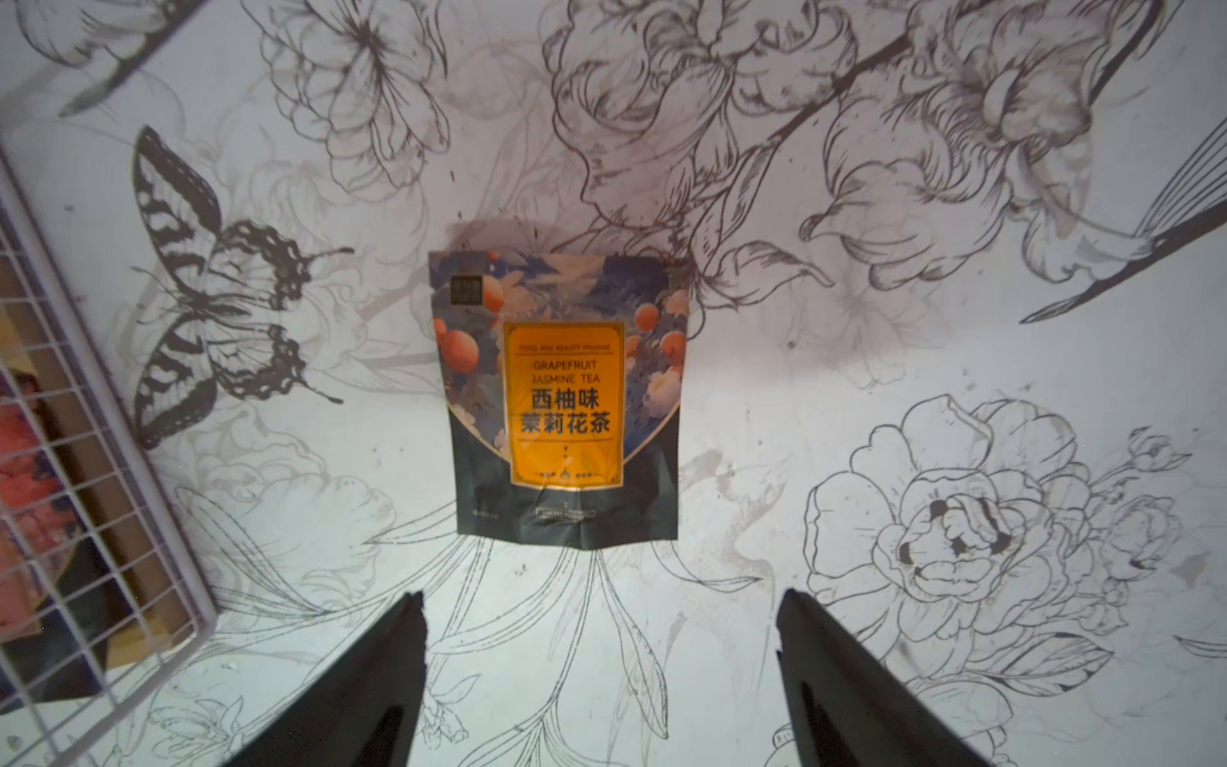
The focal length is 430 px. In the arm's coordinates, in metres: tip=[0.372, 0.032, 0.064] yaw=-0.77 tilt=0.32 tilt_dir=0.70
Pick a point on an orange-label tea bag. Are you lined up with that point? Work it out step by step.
Orange-label tea bag: pixel (564, 376)
Spot straight below the gripper: (601, 514)
Offset right in the picture: about -0.012 m
Offset up in the picture: about 0.044 m
Picture right, in the arm's axes = (cos(yaw), sin(yaw)) = (cos(-0.77), sin(-0.77)) = (0.718, -0.696)
Picture up, in the arm's axes = (-sin(yaw), cos(yaw)) = (0.696, 0.718)
Move = offset right * picture right + offset up * picture up = -0.012 * (0.718, -0.696) + 0.044 * (0.696, 0.718) = (0.022, 0.040) m
New position = tip + move = (0.372, 0.032) + (0.022, 0.040) = (0.394, 0.072) m
Distance to move = sqrt(0.022^2 + 0.040^2) = 0.046 m
Lined up (within 0.02 m)? 0.046 >= 0.02, so no
